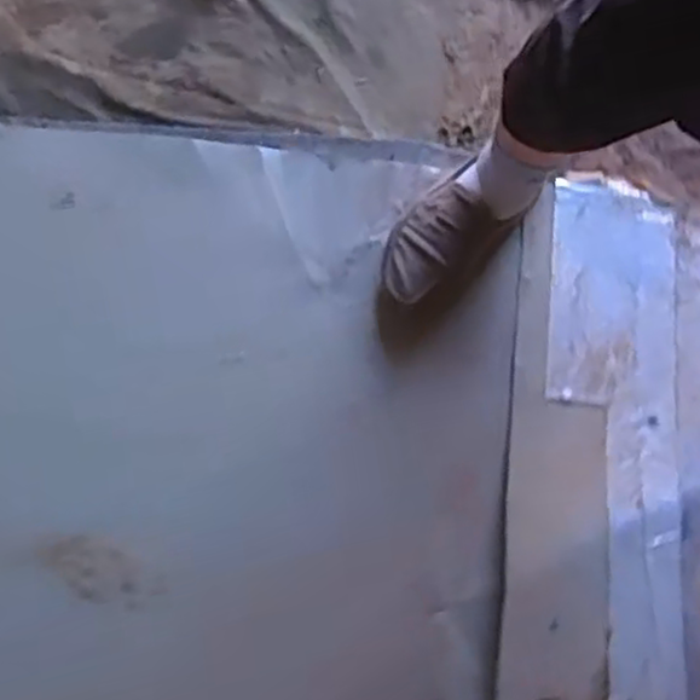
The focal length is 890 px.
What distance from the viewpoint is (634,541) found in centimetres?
96.6

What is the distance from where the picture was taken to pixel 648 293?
1019mm

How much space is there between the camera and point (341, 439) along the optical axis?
97.6cm

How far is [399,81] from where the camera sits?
3.564ft

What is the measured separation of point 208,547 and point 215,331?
223mm

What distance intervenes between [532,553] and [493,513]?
0.184ft

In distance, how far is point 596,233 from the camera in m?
1.03

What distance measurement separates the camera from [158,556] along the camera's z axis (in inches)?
36.78

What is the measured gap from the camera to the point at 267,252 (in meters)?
1.00

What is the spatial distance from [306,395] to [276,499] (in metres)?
0.11

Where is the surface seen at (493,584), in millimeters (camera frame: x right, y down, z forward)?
(149, 237, 951)

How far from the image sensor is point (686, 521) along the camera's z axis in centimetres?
97.4

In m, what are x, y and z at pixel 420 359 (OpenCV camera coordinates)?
(0.079, 0.008, 1.004)

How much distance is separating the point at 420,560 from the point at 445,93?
0.55m

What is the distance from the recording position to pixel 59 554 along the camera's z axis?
92.8 cm

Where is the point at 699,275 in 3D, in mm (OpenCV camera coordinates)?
(407, -89, 1028)

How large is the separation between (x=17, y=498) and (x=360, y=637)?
0.38 meters

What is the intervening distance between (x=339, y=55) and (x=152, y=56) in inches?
9.15
